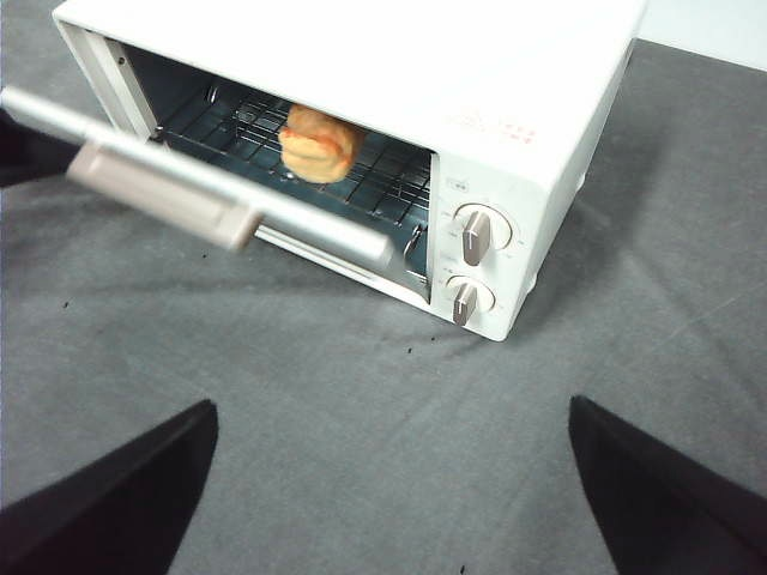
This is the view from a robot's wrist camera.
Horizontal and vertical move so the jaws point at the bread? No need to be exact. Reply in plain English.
Move 50 millimeters left and 28 millimeters up.
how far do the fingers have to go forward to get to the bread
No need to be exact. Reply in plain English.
Close to 280 millimeters.
